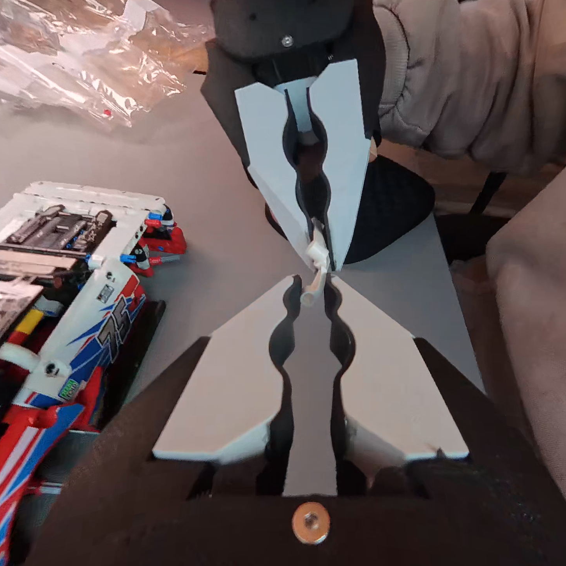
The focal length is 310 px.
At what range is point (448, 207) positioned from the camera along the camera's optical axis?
51.42 inches

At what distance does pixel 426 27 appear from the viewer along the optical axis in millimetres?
248

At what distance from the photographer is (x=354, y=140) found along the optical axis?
157 mm

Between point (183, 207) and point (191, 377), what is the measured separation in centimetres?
27.8

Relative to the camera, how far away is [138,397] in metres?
0.078

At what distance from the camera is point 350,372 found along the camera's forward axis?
8.1 cm

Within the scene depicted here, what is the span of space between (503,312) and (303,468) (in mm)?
186

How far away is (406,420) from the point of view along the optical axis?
0.066 metres

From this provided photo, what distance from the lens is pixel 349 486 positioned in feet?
0.550

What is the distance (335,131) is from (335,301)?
91 mm

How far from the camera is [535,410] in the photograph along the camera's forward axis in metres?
0.176

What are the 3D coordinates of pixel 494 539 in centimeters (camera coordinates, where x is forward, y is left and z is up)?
(4.2, -3.3, -4.0)

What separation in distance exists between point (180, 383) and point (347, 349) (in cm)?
4.8

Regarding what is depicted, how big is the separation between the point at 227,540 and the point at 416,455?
3.8 cm

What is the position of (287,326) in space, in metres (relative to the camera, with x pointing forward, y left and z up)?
(0.103, -0.002, -0.015)

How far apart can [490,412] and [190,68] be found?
1.827ft

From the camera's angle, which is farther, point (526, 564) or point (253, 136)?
point (253, 136)

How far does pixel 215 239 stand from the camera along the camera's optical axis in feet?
0.994

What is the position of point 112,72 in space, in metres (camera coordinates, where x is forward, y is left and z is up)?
(0.430, 0.204, 0.252)
